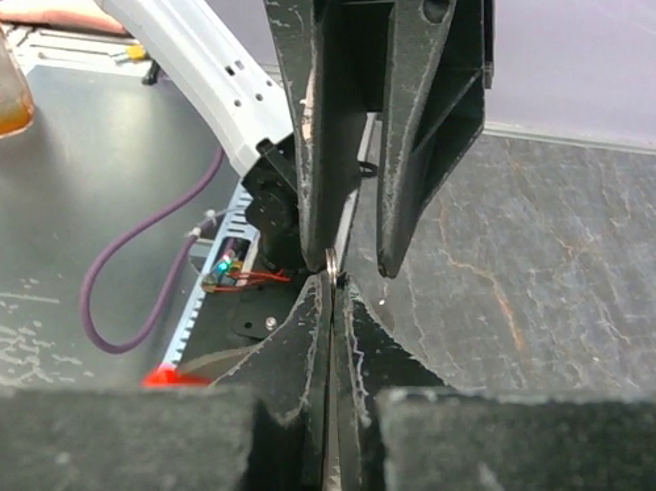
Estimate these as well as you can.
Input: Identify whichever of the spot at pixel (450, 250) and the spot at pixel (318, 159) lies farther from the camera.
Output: The spot at pixel (450, 250)
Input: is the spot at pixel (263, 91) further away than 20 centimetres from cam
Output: Yes
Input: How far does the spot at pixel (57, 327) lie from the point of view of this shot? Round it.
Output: Approximately 50 centimetres
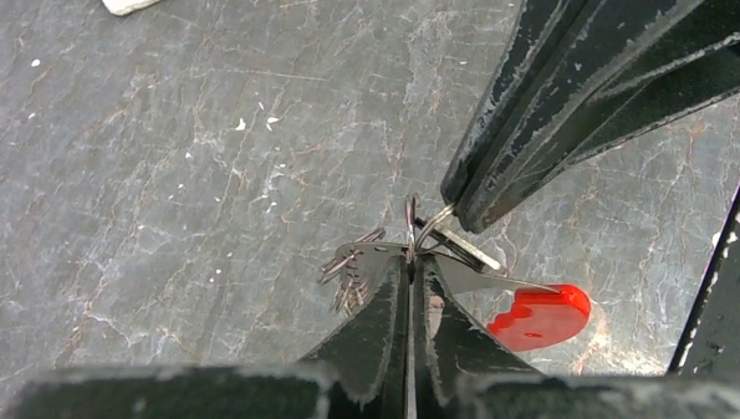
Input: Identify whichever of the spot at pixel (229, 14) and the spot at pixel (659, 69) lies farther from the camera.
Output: The spot at pixel (229, 14)
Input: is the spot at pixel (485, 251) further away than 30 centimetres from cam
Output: Yes
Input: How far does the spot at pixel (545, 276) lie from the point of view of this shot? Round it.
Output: Approximately 35 centimetres
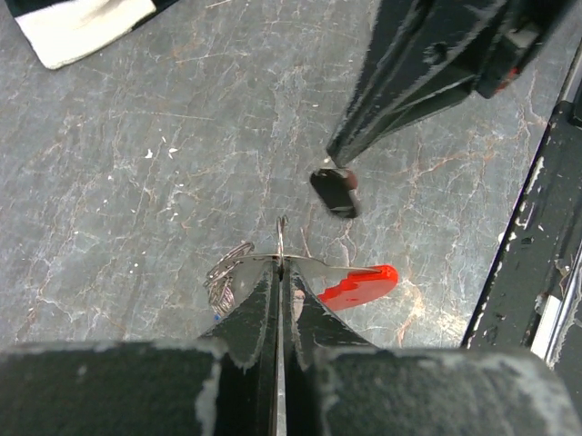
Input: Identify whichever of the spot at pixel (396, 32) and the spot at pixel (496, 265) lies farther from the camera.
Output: The spot at pixel (496, 265)
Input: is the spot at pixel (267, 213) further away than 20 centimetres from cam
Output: Yes
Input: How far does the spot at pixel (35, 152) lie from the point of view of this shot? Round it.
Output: Approximately 41 centimetres
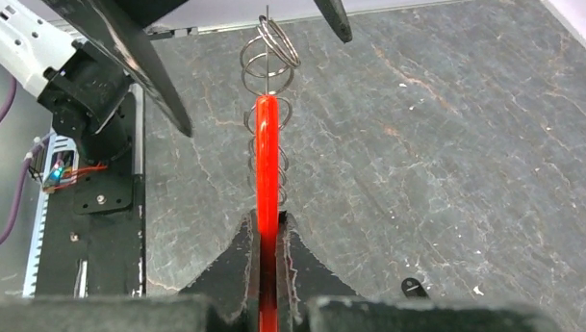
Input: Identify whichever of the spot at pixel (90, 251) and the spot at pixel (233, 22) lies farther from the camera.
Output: The spot at pixel (233, 22)
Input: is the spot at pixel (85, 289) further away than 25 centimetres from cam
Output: Yes
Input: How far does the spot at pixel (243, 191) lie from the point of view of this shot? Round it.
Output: Approximately 51 centimetres
